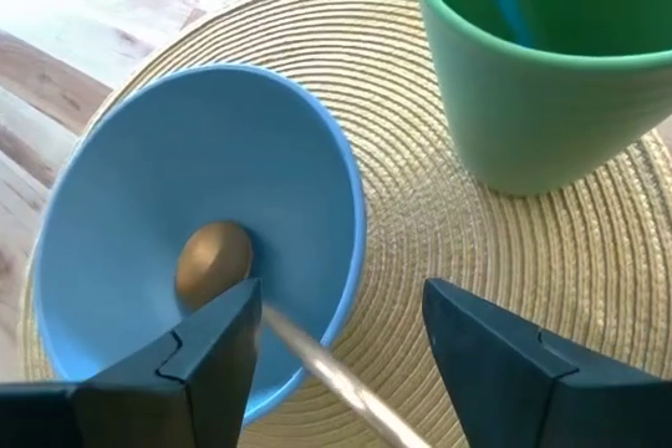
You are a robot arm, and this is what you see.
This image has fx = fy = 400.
Seen from the wrist camera, the green cup is offset from the fingertips by 1.7 inches right.
From the lens, the green cup is about 3.3 inches away.
